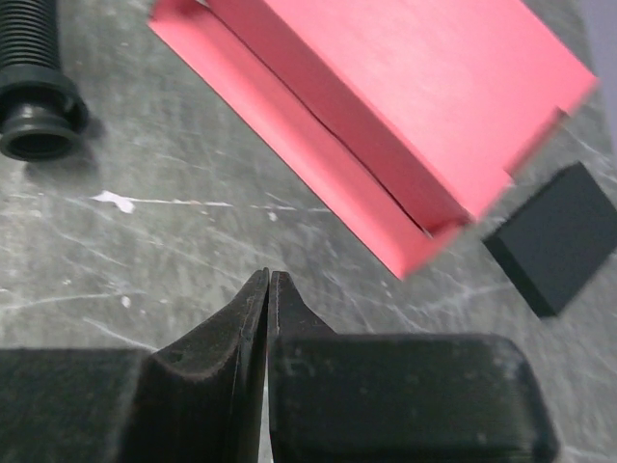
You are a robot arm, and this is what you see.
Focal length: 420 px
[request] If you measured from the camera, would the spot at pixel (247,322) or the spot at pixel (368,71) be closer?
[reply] the spot at pixel (247,322)
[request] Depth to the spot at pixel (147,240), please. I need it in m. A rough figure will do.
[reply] around 0.34 m
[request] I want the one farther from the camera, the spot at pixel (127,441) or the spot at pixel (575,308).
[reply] the spot at pixel (575,308)
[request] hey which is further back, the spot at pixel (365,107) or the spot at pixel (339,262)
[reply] the spot at pixel (339,262)
